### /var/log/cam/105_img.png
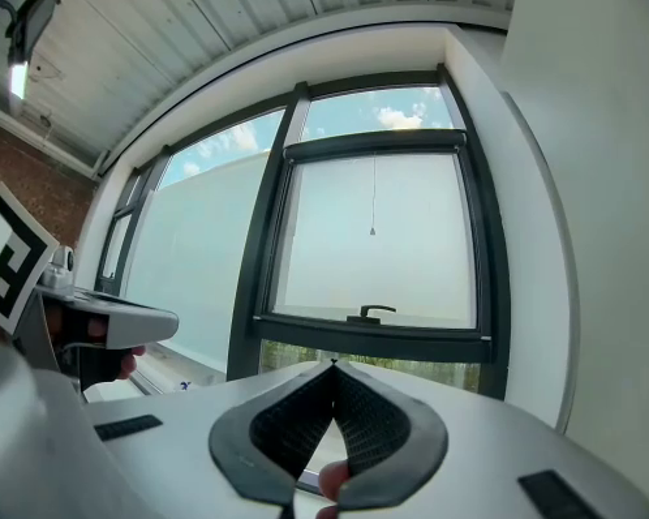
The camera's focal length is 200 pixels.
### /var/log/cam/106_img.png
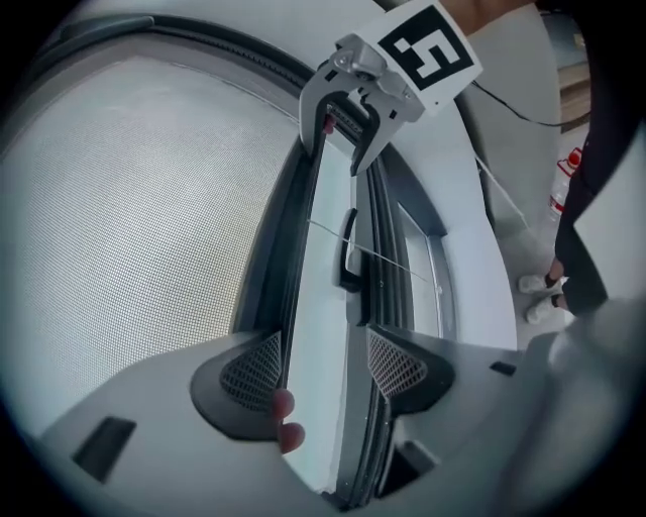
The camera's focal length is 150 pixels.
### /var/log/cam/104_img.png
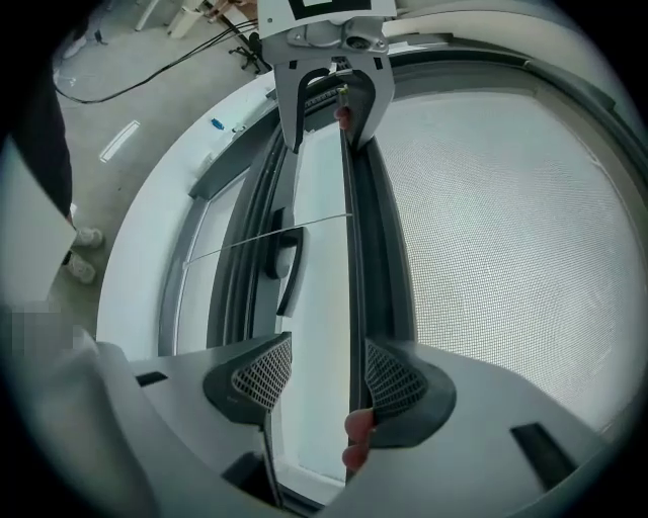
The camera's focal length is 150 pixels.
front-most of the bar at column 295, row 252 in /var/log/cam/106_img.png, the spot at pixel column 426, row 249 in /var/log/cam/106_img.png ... the bar at column 295, row 252 in /var/log/cam/106_img.png
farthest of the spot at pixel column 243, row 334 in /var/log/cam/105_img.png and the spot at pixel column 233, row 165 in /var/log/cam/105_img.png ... the spot at pixel column 233, row 165 in /var/log/cam/105_img.png
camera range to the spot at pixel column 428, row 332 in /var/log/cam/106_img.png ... 52.8 centimeters
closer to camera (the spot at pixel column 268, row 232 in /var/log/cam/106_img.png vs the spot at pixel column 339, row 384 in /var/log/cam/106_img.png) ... the spot at pixel column 268, row 232 in /var/log/cam/106_img.png
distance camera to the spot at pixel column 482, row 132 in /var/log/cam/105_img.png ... 56.9 centimeters
